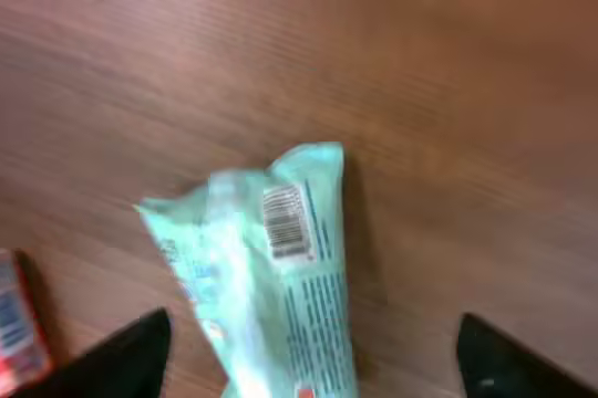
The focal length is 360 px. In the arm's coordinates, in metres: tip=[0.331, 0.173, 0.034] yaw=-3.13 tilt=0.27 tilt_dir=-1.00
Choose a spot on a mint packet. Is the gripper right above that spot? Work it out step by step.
Mint packet: pixel (278, 289)
Where the gripper would land: (322, 294)
Error right in the picture ≈ -0.014 m
Error up in the picture ≈ 0.001 m
Picture right, in the arm's axes = (cos(yaw), sin(yaw)) = (cos(-3.13), sin(-3.13)) = (-1.000, -0.012)
Picture up, in the arm's axes = (-sin(yaw), cos(yaw)) = (0.012, -1.000)
Move = error right × picture right + error up × picture up = -0.014 × (-1.000, -0.012) + 0.001 × (0.012, -1.000) = (0.014, -0.001) m
Target = tip + move = (0.331, 0.173) + (0.014, -0.001) = (0.345, 0.172) m
Distance to move = √(0.014² + (-0.001)²) = 0.014 m
Lined up (within 0.02 m)? 0.014 < 0.02, so yes
